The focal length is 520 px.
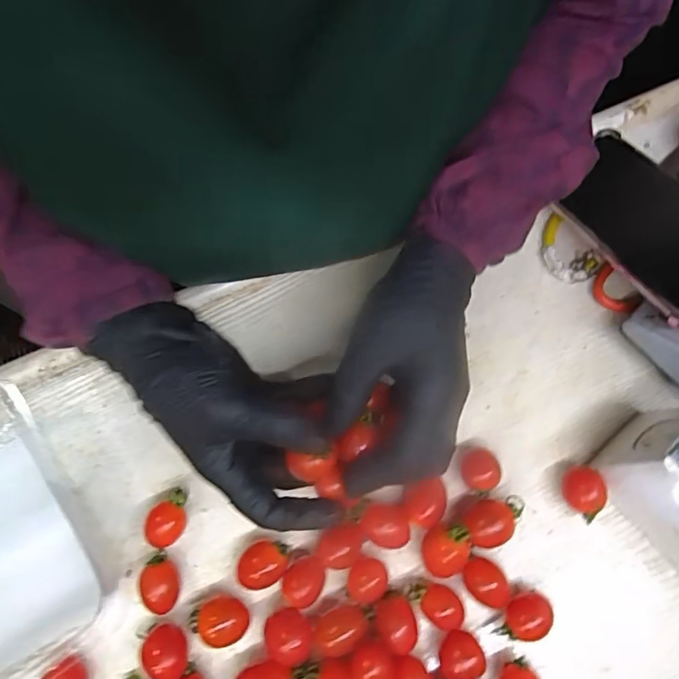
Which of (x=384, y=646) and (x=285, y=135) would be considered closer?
(x=285, y=135)

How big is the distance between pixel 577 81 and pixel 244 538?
1.107ft

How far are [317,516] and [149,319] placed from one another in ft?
0.457

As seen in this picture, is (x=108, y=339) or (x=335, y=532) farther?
(x=335, y=532)

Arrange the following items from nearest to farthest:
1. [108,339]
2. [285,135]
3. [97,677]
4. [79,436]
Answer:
[285,135] < [108,339] < [97,677] < [79,436]

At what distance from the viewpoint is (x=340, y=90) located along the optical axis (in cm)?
21.8

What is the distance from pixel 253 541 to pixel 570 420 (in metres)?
0.231

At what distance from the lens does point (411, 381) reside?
268 mm

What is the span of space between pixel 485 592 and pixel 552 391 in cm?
14.4

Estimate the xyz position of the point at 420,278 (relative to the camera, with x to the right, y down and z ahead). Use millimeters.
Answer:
(43, -33, 276)

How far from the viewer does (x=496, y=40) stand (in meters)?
0.222

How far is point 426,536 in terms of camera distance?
32.3cm

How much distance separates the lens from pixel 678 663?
31.8cm

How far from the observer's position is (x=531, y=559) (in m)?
0.336

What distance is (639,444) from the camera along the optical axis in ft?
1.029

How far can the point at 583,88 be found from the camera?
290 mm

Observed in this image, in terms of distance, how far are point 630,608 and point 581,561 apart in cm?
3.8

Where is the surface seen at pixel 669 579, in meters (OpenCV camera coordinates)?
(0.212, 0.154, 0.333)

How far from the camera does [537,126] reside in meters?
0.282

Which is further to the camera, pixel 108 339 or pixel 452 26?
pixel 108 339

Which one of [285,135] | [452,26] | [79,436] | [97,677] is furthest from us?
[79,436]

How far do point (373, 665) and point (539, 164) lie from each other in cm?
29.3

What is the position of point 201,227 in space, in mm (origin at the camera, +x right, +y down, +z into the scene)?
(-70, -57, 265)
